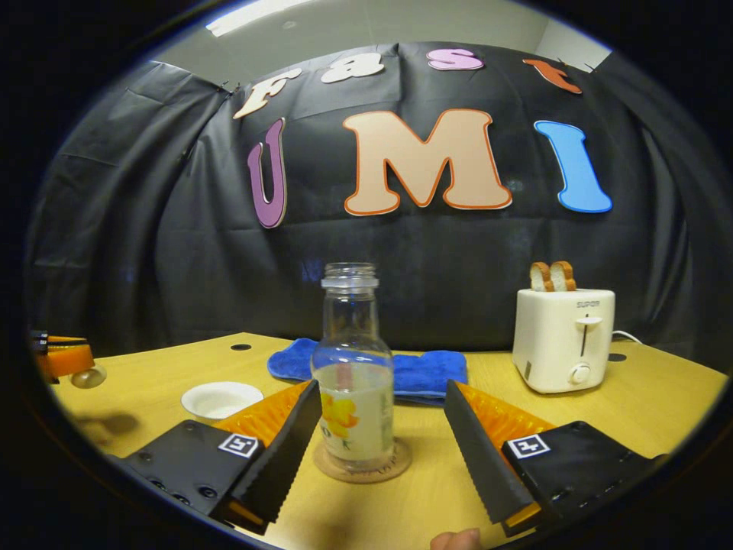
Which one's further back, pixel column 577, row 234 or the teacup seen at column 221, row 399? Pixel column 577, row 234 is deeper.
Which one's further back, pixel column 376, row 134 or the white toaster seen at column 563, row 338? Pixel column 376, row 134 is deeper.
Which one's further back, pixel column 294, row 141 or pixel column 475, row 112? Pixel column 294, row 141 is deeper.
Can you measure pixel column 576, row 244 to pixel column 515, row 119? (in mm) Straight line: 385 millimeters.
Along the viewing direction, how far away is pixel column 354, row 224? (in mm) The depth is 548 millimeters.
I'm wondering how far the white toaster seen at column 563, row 338 is from the teacup seen at column 221, row 399. (in mm) About 415 millimeters apart.
At what distance from the camera does pixel column 576, row 244 appear? (in mm) The camera is 385 millimeters from pixel column 576, row 244.
